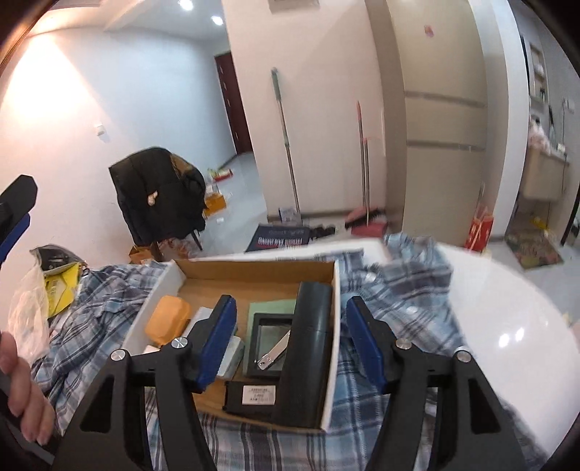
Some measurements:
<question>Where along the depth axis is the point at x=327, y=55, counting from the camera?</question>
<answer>~1.034m.</answer>
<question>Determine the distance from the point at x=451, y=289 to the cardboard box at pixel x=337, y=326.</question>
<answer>~0.182m.</answer>
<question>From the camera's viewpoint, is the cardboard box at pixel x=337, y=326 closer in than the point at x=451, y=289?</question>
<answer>Yes.</answer>
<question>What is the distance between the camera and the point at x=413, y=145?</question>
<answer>~0.898m.</answer>
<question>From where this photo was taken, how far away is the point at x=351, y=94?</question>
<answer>~1.175m.</answer>
